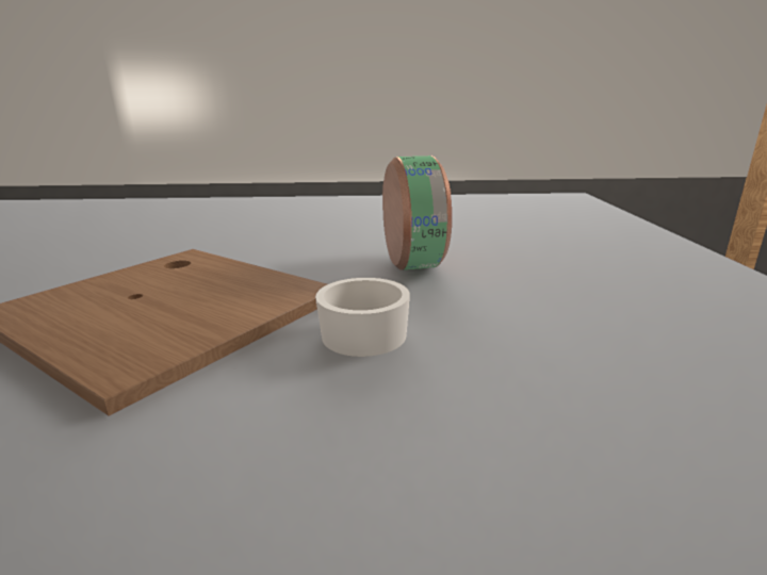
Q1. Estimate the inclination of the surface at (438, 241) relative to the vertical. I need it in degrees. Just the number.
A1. 15

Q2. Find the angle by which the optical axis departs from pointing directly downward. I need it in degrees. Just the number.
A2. 68

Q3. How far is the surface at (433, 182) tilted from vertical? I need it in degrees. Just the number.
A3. 42

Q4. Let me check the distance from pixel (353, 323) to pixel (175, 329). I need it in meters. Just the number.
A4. 0.10

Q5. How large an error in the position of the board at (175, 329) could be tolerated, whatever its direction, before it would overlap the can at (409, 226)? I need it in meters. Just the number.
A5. 0.05

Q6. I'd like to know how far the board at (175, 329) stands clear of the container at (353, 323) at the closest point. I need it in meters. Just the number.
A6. 0.02

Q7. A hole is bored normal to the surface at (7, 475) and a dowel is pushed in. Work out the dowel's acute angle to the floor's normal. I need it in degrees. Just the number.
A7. 0

